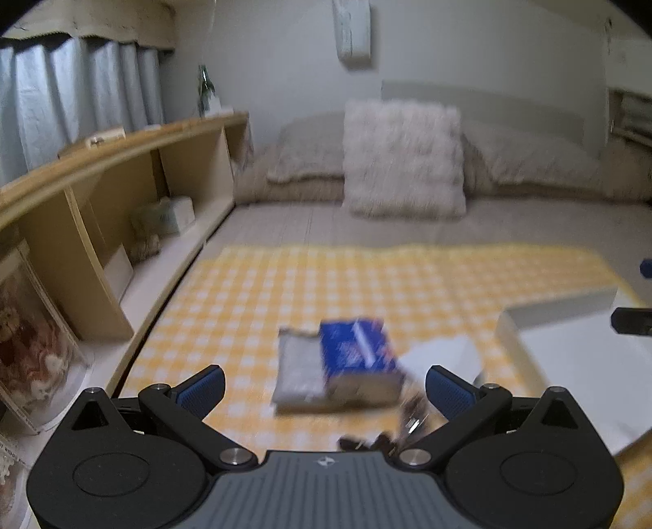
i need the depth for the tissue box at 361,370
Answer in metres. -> 0.302m
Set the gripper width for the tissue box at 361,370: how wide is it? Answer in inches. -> 3.0in
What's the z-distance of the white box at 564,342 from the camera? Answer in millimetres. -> 369mm
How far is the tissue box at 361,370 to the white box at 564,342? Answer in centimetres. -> 35.0cm
